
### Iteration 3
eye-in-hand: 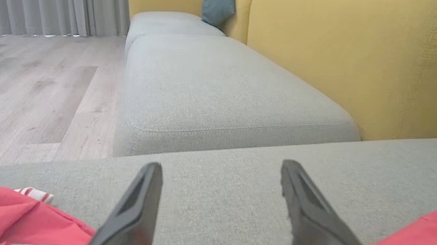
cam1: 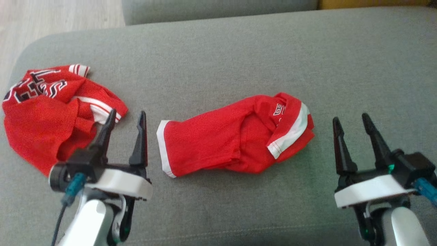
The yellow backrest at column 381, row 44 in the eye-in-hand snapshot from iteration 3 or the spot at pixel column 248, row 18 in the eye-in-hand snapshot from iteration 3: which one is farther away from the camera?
The spot at pixel column 248, row 18 in the eye-in-hand snapshot from iteration 3.
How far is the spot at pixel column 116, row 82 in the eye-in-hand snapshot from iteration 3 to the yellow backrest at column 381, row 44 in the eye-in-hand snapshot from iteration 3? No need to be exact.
166 cm.

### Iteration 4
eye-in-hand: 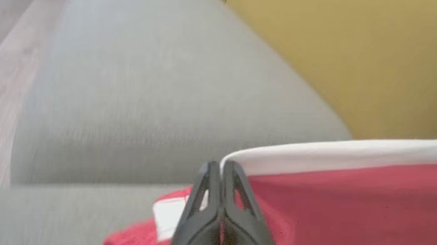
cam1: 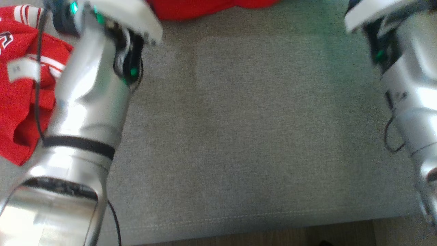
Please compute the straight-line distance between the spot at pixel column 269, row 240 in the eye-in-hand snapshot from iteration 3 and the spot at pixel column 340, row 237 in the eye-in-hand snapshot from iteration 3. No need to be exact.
23 cm.
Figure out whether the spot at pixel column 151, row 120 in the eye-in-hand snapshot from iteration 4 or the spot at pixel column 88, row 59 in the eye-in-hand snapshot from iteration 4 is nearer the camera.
The spot at pixel column 151, row 120 in the eye-in-hand snapshot from iteration 4.
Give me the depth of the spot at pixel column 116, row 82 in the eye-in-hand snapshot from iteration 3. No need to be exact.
200 cm.
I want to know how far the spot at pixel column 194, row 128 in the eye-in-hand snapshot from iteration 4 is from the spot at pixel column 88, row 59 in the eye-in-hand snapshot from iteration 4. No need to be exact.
21 cm.
